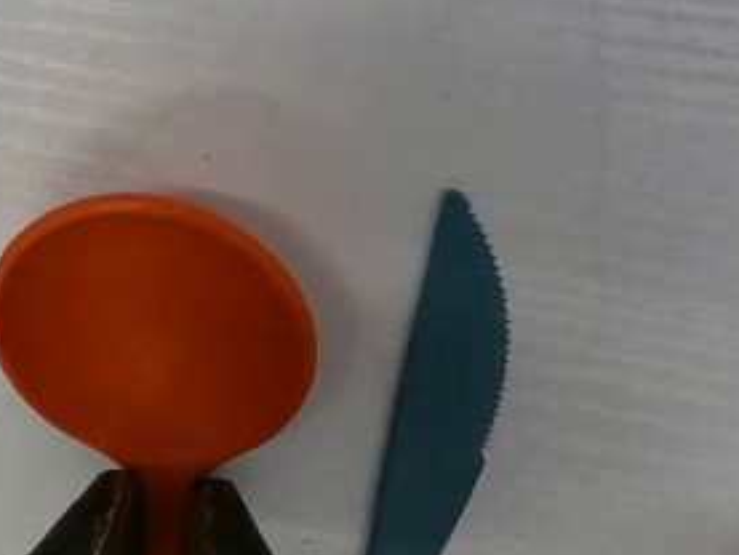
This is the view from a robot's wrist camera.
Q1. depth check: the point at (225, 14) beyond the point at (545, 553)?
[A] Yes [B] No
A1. [B] No

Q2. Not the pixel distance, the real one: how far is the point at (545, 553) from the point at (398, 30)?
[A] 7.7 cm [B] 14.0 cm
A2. [A] 7.7 cm

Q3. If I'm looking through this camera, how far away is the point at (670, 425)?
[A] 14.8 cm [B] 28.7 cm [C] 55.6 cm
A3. [A] 14.8 cm

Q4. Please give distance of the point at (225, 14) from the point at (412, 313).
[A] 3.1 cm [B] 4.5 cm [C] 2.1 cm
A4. [B] 4.5 cm

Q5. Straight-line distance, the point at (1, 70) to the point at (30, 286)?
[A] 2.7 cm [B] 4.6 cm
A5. [A] 2.7 cm

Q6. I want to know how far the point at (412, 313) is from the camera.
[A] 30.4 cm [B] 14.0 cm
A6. [B] 14.0 cm

